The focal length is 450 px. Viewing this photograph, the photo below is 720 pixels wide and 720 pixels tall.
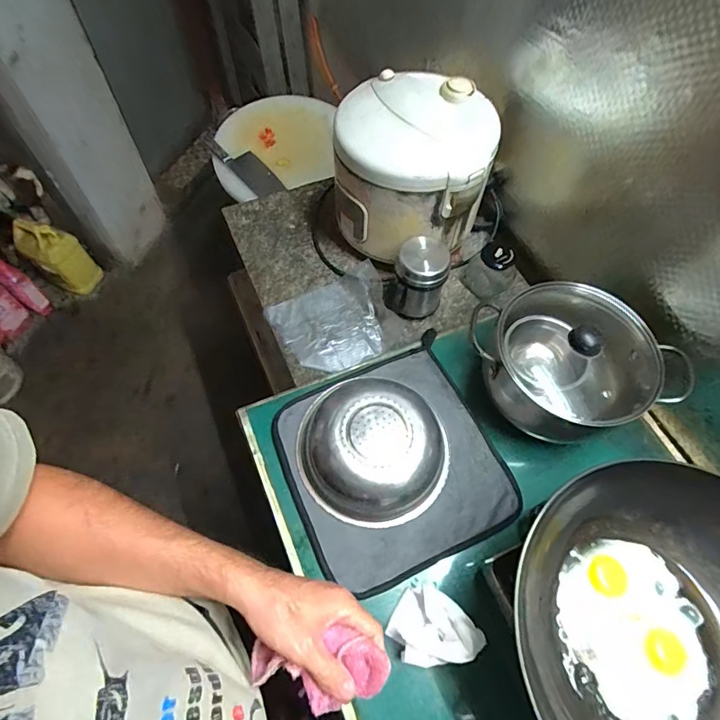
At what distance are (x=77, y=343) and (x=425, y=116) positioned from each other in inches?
62.91

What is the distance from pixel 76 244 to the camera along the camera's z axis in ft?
5.38

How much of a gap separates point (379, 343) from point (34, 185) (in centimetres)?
143.3

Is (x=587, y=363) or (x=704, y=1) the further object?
(x=587, y=363)

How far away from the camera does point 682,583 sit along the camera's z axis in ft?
1.73

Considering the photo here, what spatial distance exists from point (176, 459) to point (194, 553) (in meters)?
1.23

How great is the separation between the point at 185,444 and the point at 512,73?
1.42 meters

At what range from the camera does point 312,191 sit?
0.94 m

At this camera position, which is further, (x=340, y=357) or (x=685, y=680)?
(x=340, y=357)

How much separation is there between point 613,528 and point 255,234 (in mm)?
766

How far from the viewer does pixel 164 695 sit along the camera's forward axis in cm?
26.8

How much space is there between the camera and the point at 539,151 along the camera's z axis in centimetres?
76.2

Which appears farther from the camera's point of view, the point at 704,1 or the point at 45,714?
the point at 704,1

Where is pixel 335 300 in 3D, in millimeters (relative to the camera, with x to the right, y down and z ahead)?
(-44, -109, 815)

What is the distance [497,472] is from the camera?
650 mm

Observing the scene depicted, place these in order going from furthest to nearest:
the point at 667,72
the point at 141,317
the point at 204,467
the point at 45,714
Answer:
the point at 141,317 → the point at 204,467 → the point at 667,72 → the point at 45,714

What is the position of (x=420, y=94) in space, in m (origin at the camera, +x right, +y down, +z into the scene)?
(0.097, -0.424, 0.710)

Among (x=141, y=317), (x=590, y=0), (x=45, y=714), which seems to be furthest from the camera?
(x=141, y=317)

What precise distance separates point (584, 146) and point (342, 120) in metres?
0.37

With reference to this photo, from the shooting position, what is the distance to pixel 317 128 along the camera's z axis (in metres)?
1.09

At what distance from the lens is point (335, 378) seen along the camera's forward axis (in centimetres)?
70.4

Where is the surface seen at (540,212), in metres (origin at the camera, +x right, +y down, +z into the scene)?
(0.346, -0.281, 0.853)

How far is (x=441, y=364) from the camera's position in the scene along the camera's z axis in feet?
2.50
